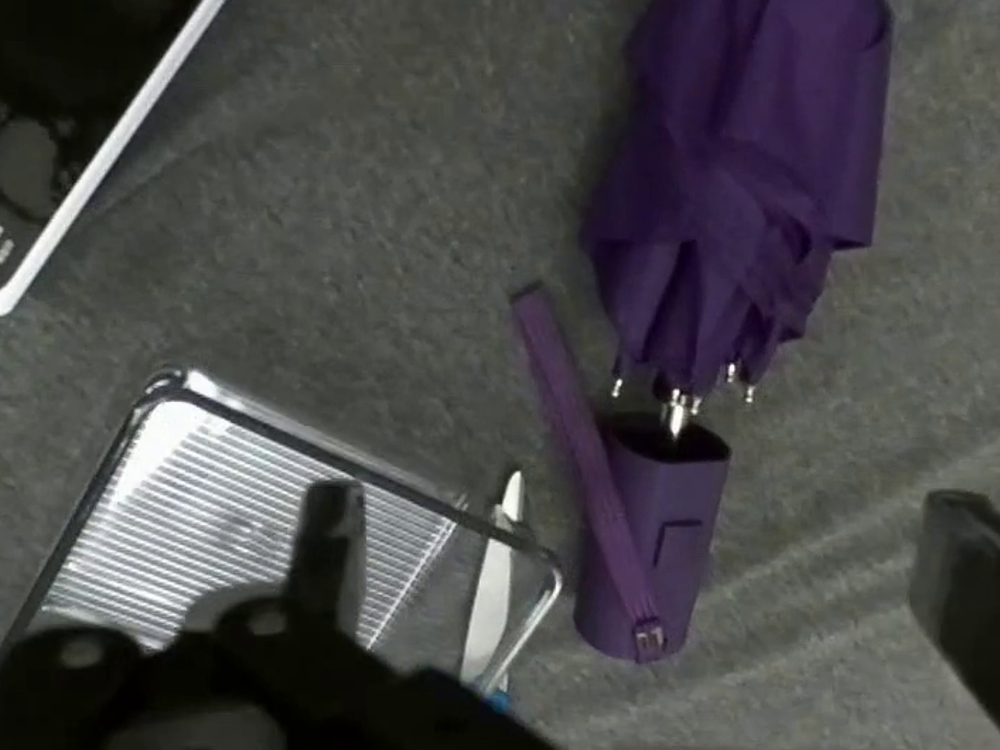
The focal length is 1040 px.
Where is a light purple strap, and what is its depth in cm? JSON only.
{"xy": [542, 336], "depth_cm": 31.9}
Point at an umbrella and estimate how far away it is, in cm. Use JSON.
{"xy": [736, 194], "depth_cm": 25.7}
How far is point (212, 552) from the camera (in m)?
0.33
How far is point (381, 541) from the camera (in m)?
0.34
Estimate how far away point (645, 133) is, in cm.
27.1
